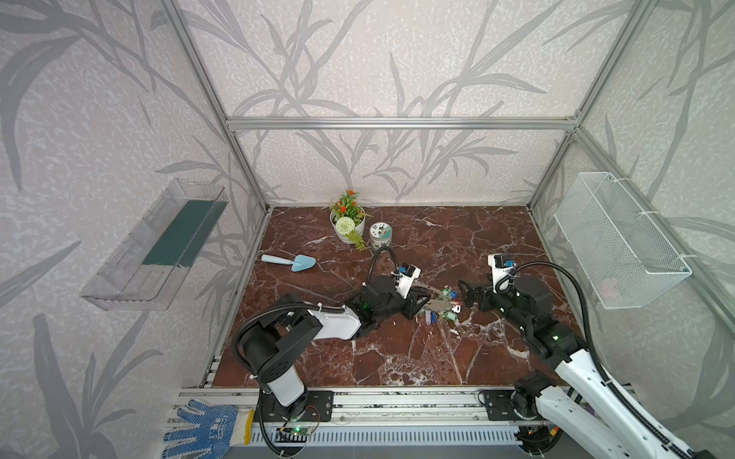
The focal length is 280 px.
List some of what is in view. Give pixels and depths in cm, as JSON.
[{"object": "potted artificial flower plant", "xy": [347, 217], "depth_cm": 98.9}]
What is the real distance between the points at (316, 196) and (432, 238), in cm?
54.5
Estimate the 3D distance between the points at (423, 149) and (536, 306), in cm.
71.5
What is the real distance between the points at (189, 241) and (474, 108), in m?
0.93
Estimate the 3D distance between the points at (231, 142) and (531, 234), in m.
1.20
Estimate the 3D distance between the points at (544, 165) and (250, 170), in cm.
117.6
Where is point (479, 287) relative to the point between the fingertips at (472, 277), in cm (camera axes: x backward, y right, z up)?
9.6, -1.4, -0.8
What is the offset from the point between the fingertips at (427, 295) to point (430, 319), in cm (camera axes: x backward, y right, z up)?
-4.5, 1.6, -8.8
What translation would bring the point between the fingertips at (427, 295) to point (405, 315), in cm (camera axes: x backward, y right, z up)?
6.8, -7.0, -4.0
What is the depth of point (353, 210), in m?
1.02
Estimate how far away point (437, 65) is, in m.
0.86
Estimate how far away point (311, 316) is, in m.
0.49
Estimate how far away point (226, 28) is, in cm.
77.5
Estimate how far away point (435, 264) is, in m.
1.05
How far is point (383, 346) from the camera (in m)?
0.86
